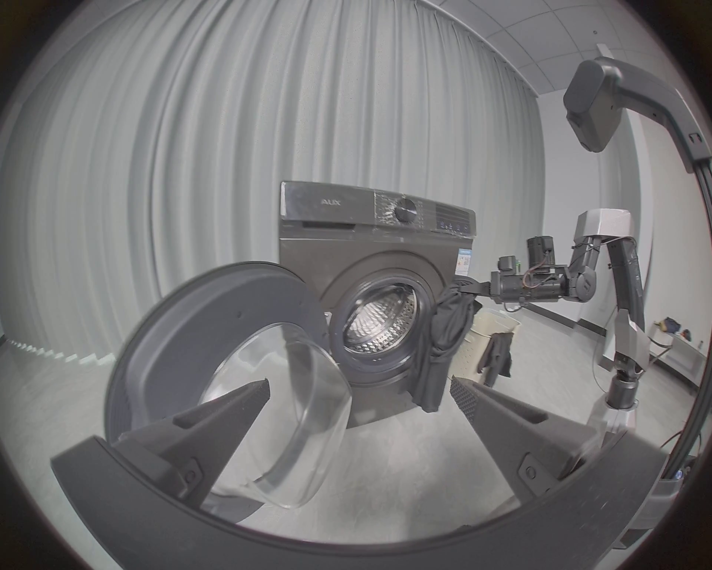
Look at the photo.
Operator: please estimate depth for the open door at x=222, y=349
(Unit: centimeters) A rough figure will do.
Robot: 17cm
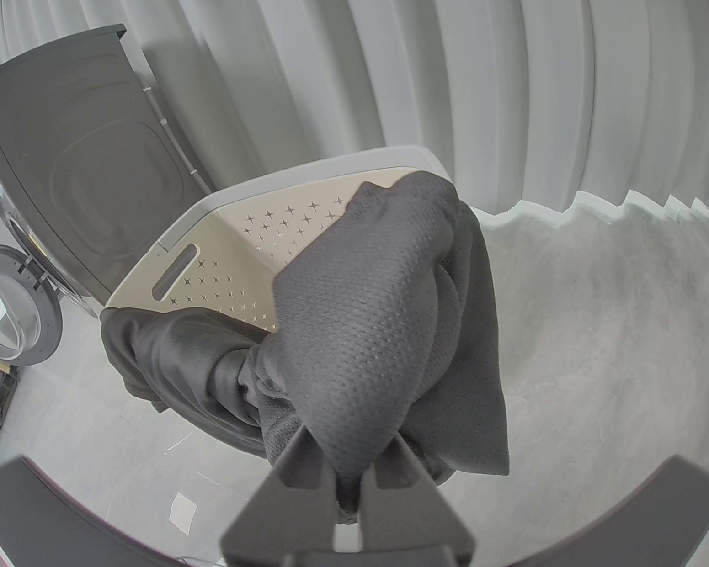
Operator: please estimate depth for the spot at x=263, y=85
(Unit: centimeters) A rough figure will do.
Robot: 48cm
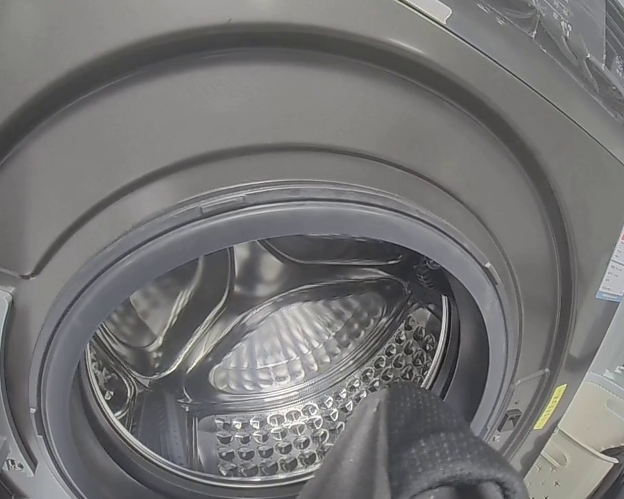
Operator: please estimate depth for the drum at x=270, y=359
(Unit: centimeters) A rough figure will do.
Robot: 54cm
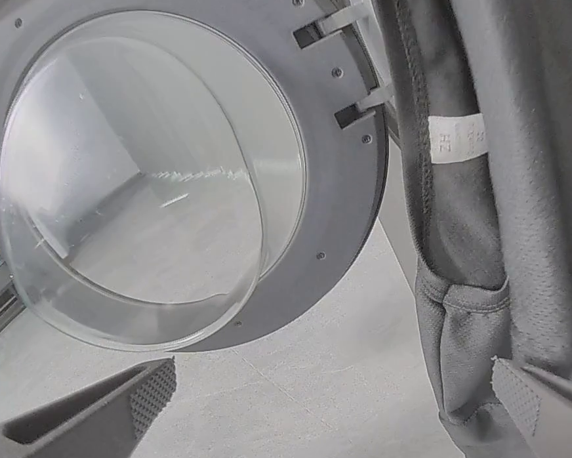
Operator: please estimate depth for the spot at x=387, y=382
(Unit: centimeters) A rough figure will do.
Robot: 54cm
